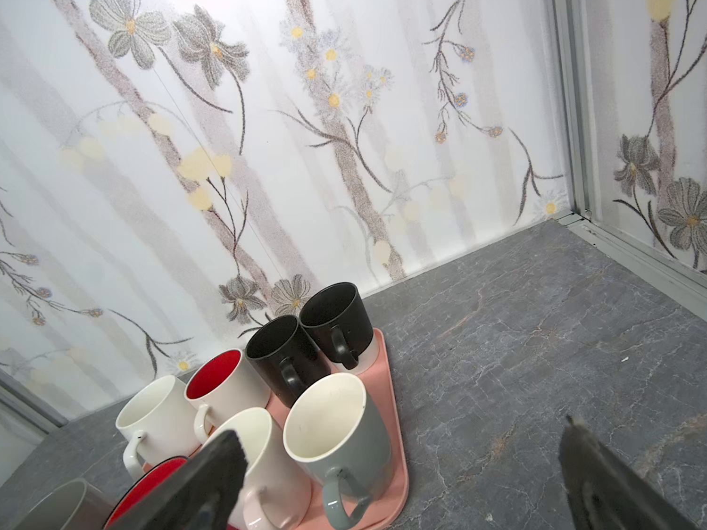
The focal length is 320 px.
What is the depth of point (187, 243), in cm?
59.3
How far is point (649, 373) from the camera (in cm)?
31.2
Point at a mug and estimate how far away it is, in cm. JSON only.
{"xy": [339, 405], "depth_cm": 32.4}
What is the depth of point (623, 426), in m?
0.285
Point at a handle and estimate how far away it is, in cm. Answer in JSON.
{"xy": [342, 523], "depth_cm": 23.5}
